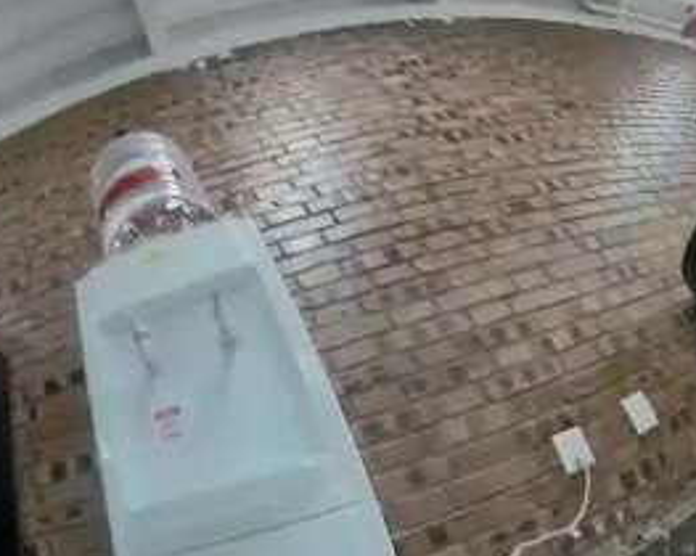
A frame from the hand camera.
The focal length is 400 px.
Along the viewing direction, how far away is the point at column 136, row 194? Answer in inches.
28.1 inches
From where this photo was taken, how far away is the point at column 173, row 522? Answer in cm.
32.8 centimeters
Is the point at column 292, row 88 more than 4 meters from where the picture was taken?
no
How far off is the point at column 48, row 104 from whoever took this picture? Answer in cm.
171.5 centimeters
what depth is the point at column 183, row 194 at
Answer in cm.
74.6 centimeters
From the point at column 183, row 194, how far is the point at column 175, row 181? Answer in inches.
1.9 inches
